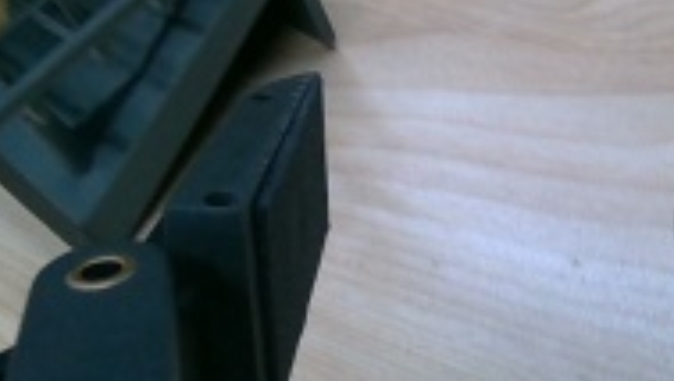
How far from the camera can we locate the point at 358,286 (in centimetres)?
19.1

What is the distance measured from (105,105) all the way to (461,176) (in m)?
0.097

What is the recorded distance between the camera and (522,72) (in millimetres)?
209

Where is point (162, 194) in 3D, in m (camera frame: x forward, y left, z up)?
(0.227, 0.048, 0.000)

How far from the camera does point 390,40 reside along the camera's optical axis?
0.232m

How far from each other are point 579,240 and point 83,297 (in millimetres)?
134

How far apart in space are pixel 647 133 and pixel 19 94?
0.146 metres

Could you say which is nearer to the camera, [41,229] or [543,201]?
[543,201]

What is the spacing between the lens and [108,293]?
0.069 metres

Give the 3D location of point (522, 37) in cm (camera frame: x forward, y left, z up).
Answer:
(21.5, -5.3, 4.4)

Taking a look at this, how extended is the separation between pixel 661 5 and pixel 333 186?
0.345 feet

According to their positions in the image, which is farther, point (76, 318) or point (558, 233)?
point (558, 233)

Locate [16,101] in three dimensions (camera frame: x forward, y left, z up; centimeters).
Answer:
(17.6, 6.8, 2.0)

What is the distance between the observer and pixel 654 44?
19.9 cm

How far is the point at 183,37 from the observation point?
0.209 m

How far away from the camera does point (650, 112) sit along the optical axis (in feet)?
0.619

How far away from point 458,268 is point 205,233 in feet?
0.389

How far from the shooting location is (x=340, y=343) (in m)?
0.185

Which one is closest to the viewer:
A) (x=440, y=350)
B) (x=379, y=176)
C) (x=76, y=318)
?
(x=76, y=318)

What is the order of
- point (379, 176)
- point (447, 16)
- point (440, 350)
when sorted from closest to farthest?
point (440, 350)
point (379, 176)
point (447, 16)

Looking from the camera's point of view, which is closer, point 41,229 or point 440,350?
point 440,350

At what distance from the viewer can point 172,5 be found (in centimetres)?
22.0

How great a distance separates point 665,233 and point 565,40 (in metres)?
0.065
